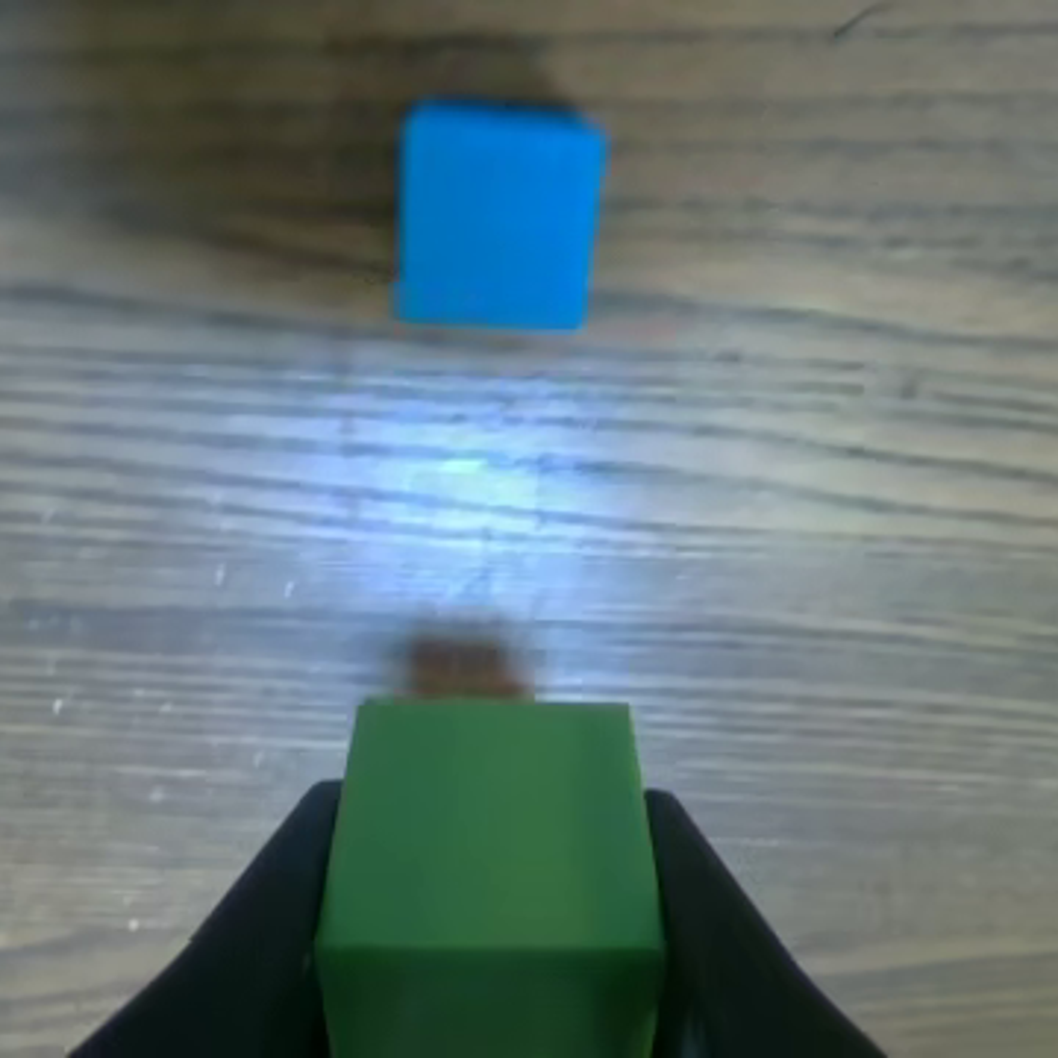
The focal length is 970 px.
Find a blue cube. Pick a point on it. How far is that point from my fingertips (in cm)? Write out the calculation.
Where the fingertips would meet: at (486, 835), depth ≈ 9.9 cm
Blue cube: at (501, 216), depth ≈ 12.6 cm
Forward = object depth - fingertip depth = 12.6 - 9.9 = 2.7 cm
Right of the fingertips ≈ 0.2 cm
Down from the fingertips ≈ -7.3 cm
Straight-line distance = √(forward² + right² + down²) = √(2.7² + 0.2² + (-7.3)²) = 7.8 cm
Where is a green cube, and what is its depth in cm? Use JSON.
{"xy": [489, 912], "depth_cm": 7.2}
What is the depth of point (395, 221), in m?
0.152
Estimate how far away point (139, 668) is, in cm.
19.0
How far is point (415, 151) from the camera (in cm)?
12.2
